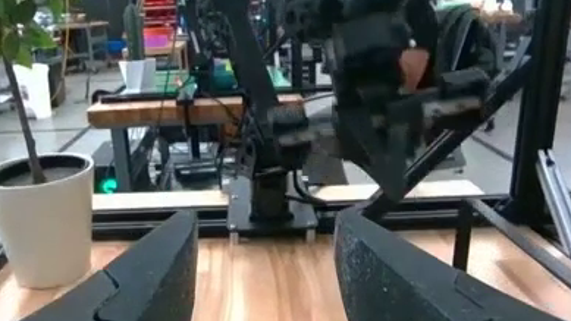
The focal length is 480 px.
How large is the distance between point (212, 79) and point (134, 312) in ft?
5.832

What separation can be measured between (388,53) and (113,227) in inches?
18.81

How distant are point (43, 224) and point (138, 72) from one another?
1370 millimetres

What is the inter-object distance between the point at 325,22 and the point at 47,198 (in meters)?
0.359

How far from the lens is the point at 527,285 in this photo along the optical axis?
1.911ft

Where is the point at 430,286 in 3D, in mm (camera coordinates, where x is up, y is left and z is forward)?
(-19, -21, 73)

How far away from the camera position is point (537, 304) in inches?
21.48

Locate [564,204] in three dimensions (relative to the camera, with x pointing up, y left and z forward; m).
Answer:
(-0.056, -0.356, 0.655)

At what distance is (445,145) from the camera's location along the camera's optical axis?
0.665m

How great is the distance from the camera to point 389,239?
0.092 meters

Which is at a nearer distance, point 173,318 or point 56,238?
point 173,318

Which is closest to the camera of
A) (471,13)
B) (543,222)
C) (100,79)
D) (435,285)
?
(435,285)

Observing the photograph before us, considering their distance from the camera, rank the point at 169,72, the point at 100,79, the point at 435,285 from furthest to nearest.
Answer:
the point at 100,79 > the point at 169,72 > the point at 435,285

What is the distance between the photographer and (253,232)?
673 millimetres

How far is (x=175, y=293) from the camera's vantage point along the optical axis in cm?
7.7

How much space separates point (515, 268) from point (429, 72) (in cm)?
31.4

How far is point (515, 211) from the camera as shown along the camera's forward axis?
716 mm

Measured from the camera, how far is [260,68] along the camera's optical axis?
0.675 metres

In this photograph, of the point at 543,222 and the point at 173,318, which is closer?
the point at 173,318

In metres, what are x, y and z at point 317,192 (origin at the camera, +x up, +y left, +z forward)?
(-0.053, -0.050, 0.799)

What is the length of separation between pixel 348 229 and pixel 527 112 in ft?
2.164

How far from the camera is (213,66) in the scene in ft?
5.877

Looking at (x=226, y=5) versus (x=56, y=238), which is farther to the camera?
(x=226, y=5)
